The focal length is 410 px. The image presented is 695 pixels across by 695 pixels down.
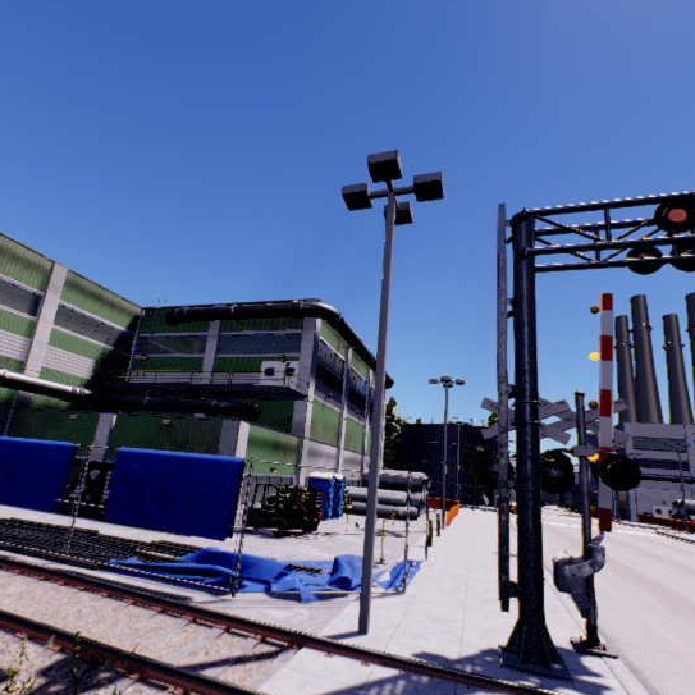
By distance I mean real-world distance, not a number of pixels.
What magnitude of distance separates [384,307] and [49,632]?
8.37 metres

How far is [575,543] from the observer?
90.7ft

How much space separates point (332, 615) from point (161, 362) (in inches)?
1112

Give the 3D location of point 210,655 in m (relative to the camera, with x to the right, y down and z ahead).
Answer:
(-2.18, 4.91, 6.14)

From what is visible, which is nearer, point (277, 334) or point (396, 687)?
point (396, 687)

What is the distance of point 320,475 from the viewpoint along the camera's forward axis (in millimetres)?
26695

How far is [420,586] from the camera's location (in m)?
11.3

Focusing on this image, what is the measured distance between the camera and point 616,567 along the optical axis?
19.4 m

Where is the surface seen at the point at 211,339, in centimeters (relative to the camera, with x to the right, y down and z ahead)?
(-1055, -49, 3145)

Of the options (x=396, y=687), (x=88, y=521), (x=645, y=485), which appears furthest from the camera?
(x=645, y=485)

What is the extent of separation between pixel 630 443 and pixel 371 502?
241ft

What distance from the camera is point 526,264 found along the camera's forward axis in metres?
9.04

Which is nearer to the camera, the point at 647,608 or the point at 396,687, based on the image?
the point at 396,687

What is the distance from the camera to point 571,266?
9.29m

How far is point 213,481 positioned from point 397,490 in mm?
29282

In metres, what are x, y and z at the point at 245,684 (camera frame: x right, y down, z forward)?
(-1.46, 4.79, 5.48)

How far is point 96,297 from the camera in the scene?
30490mm

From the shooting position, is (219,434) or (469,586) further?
(219,434)

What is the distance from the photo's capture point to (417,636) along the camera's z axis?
25.0 feet

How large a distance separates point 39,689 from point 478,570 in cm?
1334

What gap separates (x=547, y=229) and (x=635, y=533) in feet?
149

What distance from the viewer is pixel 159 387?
2768 centimetres

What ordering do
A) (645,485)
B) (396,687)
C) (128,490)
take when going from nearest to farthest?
(396,687), (128,490), (645,485)
